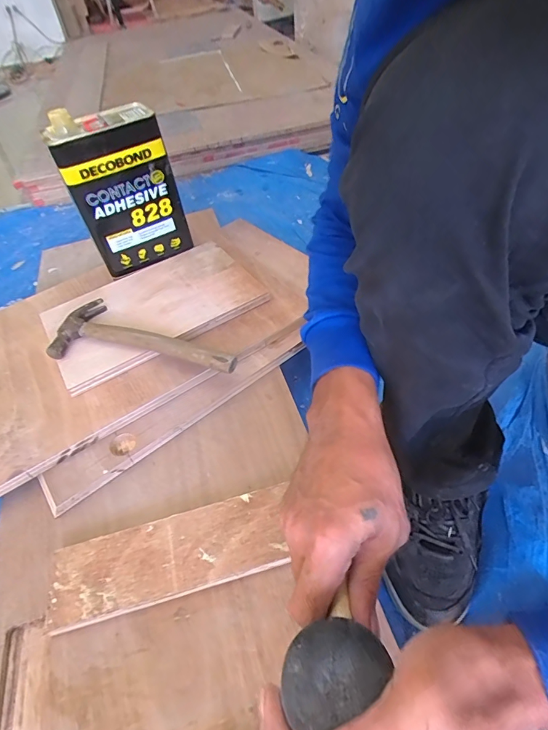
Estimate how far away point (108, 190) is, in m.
0.666
